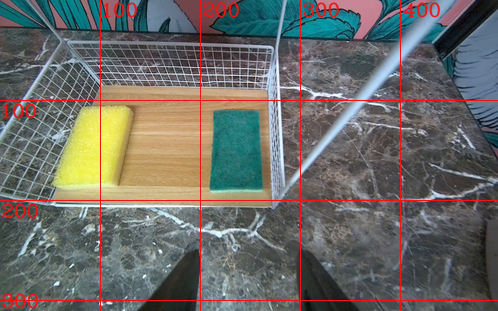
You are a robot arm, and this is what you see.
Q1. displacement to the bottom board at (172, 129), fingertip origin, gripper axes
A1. Left: 4.7 in, up: 0.2 in, forward: 8.0 in.

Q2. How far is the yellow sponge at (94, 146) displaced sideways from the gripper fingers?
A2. Left: 8.3 in.

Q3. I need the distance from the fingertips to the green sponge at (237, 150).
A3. 6.3 in.

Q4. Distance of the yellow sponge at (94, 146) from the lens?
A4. 9.5 in.

